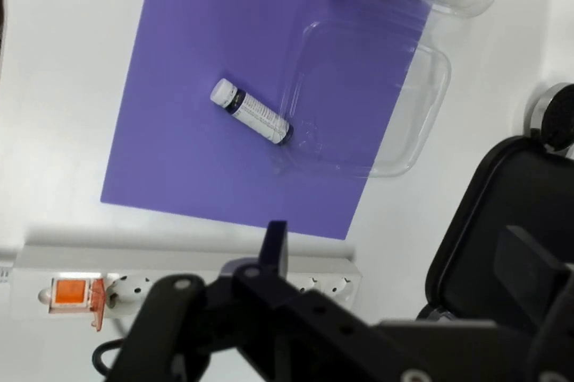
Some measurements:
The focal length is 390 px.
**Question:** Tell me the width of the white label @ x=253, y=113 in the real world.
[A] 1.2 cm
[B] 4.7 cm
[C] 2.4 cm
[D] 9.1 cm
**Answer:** C

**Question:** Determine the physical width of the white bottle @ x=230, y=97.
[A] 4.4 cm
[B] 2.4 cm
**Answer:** B

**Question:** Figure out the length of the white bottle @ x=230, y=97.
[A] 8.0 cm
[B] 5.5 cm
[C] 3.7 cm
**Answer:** A

